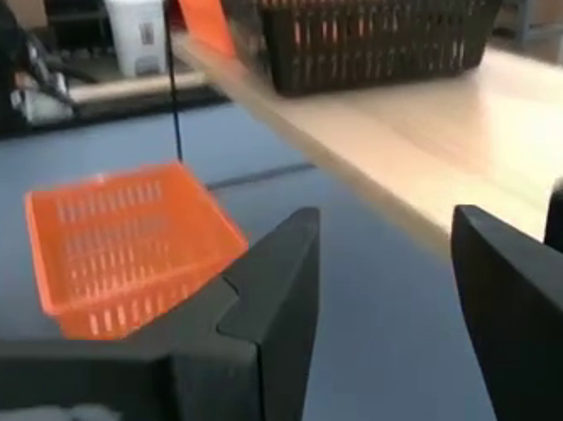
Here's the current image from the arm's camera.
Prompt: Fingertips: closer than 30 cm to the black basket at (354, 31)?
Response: Yep.

